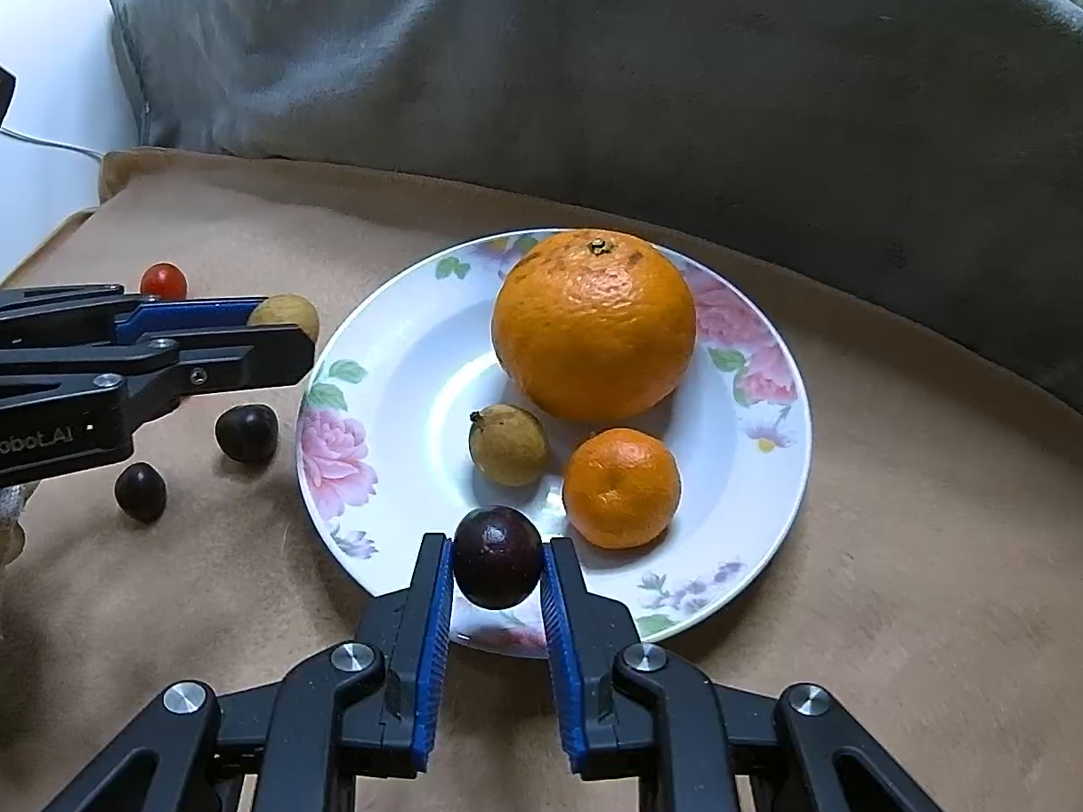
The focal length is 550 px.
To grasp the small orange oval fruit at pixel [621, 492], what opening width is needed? 1.4 inches
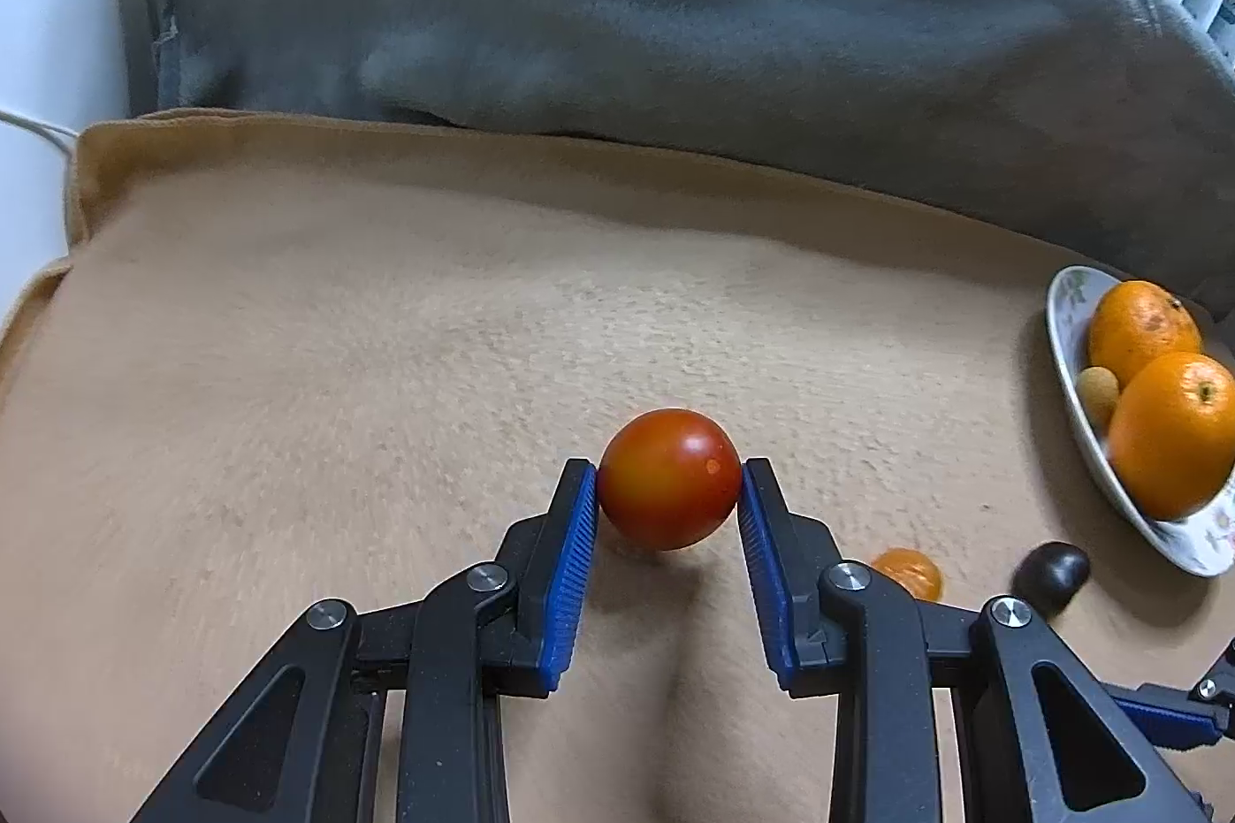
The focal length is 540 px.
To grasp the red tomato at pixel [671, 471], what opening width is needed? 1.2 inches
